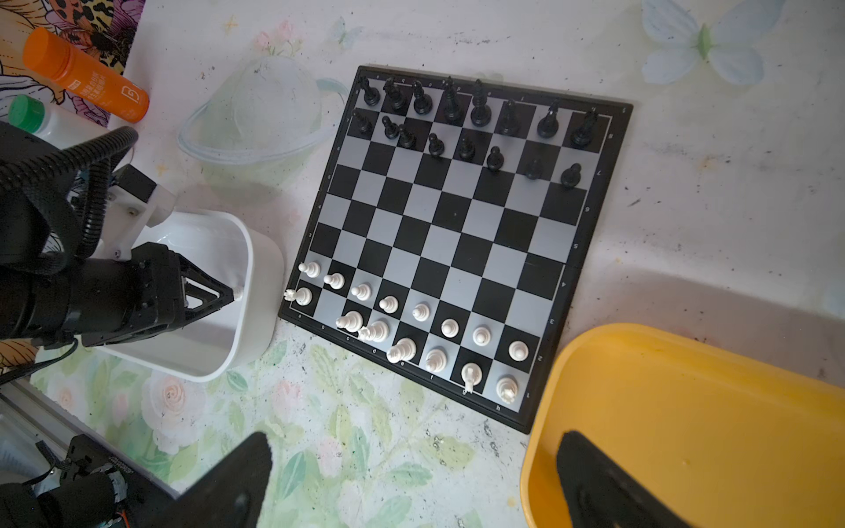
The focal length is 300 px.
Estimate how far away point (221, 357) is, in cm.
36.2
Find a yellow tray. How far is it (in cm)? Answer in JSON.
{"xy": [685, 412], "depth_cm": 23.7}
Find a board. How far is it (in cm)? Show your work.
Position in the image: (457, 229)
Endpoints: (403, 375), (496, 84)
Apparent size = √((496 − 403)² + (375 − 84)²) = 305 px
Real size ≈ 28.6 cm
Distance from the camera = focal length × real size / apparent size = 300 × 28.6 / 305 = 28.1 cm
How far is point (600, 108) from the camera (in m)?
0.266
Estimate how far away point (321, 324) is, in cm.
32.1
